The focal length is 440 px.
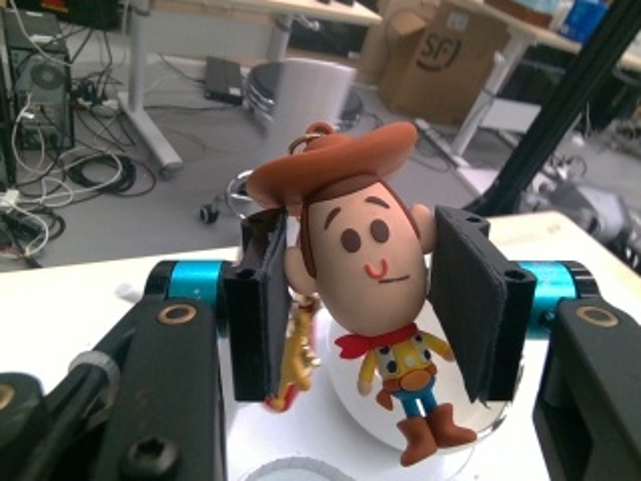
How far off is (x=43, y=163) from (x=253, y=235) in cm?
158.2

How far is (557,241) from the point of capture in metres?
0.67

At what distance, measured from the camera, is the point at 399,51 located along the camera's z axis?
8.612 ft

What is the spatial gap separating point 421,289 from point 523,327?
0.03m

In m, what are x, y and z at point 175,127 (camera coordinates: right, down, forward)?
(-0.607, -0.473, 1.818)

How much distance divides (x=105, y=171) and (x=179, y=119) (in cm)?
50.3

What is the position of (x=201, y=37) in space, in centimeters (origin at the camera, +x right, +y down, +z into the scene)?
(-48.1, -82.1, 175.2)

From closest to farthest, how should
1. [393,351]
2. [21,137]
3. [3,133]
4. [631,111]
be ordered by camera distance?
[393,351] < [3,133] < [21,137] < [631,111]

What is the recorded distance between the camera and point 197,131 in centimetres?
184.6

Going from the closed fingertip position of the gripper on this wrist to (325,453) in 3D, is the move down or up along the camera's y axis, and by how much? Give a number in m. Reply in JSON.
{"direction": "down", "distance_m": 0.136}

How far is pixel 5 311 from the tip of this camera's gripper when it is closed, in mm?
325

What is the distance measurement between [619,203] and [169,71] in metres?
2.23

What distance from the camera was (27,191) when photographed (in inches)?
51.49

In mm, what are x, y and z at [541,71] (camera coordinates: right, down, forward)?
(1146, -876, 2230)

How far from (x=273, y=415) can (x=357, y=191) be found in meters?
0.24

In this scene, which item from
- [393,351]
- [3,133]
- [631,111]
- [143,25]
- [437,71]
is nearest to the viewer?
[393,351]

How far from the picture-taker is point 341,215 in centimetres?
10.1

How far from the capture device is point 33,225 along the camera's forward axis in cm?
120.7

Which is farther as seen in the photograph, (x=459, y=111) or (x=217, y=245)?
(x=459, y=111)

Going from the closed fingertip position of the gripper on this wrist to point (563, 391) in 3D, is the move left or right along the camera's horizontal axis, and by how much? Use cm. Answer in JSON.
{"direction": "right", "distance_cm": 3.1}

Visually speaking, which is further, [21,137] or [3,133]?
[21,137]

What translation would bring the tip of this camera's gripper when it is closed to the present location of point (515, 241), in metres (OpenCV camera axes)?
(0.281, -0.006, 0.532)

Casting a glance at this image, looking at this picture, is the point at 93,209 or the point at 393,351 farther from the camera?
the point at 93,209

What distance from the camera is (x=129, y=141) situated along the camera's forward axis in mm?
1647

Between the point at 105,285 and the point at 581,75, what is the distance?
1.38m

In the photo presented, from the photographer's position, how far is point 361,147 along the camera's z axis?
0.10m

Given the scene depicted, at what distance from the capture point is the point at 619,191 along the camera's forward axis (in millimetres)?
2918
